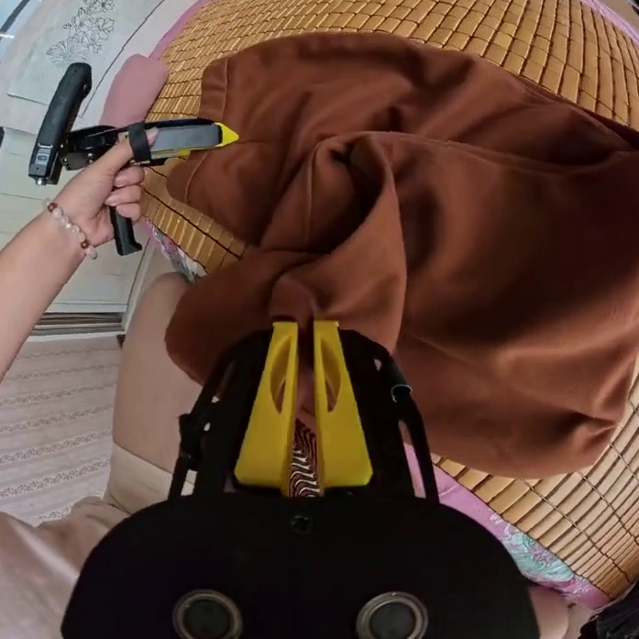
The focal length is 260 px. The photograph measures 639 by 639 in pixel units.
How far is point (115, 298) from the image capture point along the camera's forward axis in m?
1.173

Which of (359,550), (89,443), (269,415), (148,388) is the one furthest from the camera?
(89,443)

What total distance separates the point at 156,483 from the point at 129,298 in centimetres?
142.5

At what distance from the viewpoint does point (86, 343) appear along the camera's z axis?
1038 mm

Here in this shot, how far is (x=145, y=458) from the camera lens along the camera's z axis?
21.8 centimetres

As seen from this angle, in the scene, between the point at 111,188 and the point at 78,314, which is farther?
the point at 78,314

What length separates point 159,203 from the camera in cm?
32.0

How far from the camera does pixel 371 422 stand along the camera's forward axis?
0.241ft

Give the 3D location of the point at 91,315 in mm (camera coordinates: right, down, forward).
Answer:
(-1250, -25, 1078)

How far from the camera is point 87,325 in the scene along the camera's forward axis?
1.027 meters

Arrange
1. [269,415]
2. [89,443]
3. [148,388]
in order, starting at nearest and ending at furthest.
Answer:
[269,415]
[148,388]
[89,443]

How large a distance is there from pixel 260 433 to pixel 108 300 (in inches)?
61.75

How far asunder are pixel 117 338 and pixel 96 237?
1.398 meters

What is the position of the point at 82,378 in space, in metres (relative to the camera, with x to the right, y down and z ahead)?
(-1.180, 0.292, 0.936)

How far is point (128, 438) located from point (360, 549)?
0.303 metres

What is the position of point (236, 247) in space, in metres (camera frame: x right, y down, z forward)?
(-0.086, -0.075, 0.257)

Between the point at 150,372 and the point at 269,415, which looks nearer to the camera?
the point at 269,415

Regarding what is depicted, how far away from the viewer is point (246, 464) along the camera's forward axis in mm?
60

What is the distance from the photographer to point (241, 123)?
8.52 inches

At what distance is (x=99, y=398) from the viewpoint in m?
0.951

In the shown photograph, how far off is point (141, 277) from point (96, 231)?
1.243 metres

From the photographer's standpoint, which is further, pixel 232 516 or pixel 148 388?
pixel 148 388

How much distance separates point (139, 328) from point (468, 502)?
40.3cm
